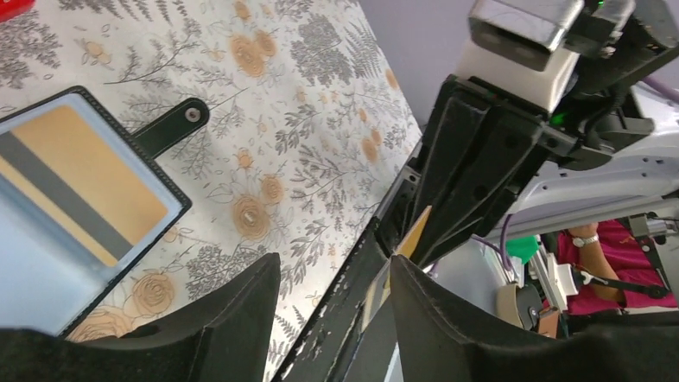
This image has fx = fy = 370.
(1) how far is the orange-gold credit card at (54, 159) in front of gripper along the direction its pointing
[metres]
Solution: 0.071 m in the pointing direction.
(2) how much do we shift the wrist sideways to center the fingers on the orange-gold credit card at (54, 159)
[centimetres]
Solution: 15.6 cm left.
